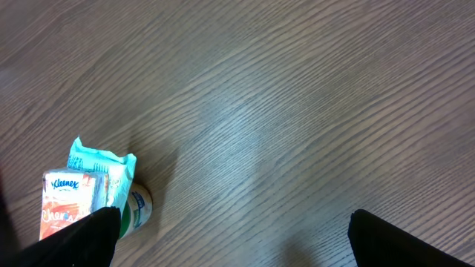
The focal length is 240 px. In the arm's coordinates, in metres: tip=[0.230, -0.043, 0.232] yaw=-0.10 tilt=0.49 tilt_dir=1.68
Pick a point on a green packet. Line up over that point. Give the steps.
Green packet: pixel (90, 159)
Where the gripper would land: (255, 166)
Offset right in the image ≈ -0.170 m
Offset up in the image ≈ 0.013 m
Image right, in the arm's axes = (cos(yaw), sin(yaw)) = (cos(-0.10), sin(-0.10)) = (0.995, -0.100)
Image up, in the arm's axes = (-sin(yaw), cos(yaw)) = (0.100, 0.995)
Move = offset right × image right + offset up × image up = -0.170 × (0.995, -0.100) + 0.013 × (0.100, 0.995) = (-0.168, 0.030) m
New position = tip + move = (0.230, -0.043) + (-0.168, 0.030) = (0.062, -0.013) m
Distance to move = √((-0.168)² + 0.030²) = 0.171 m
Lined up already (within 0.02 m)? 0.171 ≥ 0.02, so no
